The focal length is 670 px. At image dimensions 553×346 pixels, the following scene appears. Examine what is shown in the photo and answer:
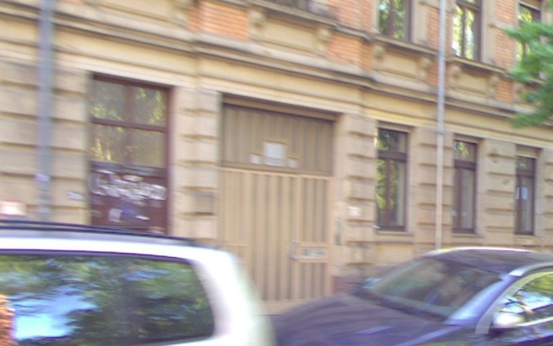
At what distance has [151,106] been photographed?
39.6ft

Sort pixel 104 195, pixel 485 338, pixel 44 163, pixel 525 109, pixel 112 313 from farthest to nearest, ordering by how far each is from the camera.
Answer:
pixel 104 195 → pixel 44 163 → pixel 525 109 → pixel 485 338 → pixel 112 313

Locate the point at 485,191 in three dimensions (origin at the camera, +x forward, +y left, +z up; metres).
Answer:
(14.21, -4.55, -0.35)

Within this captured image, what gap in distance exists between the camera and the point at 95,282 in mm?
3508

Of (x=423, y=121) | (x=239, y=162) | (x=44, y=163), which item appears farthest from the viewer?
(x=423, y=121)

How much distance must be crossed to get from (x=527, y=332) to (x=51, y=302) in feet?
12.4

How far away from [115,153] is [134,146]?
306 mm

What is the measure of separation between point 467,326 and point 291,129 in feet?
24.6

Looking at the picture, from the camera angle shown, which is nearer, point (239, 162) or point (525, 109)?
point (525, 109)

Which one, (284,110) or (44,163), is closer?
(44,163)

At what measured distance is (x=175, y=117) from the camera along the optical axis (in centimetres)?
1109

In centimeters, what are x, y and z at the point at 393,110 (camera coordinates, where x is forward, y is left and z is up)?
(1294, -225, 117)

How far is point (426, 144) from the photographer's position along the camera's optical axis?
1338cm

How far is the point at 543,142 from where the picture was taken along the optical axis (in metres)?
15.2

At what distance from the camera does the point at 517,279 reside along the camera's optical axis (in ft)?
18.3

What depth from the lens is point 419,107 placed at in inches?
525

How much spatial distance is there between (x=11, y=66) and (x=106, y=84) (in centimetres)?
179

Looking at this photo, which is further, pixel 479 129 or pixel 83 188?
pixel 479 129

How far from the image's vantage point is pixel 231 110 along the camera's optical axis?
1167 centimetres

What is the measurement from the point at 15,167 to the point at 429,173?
7.31 metres

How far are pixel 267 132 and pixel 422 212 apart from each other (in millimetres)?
3514

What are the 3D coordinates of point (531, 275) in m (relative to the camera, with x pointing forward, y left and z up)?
(5.64, -2.25, -0.86)

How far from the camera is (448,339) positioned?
16.4 feet
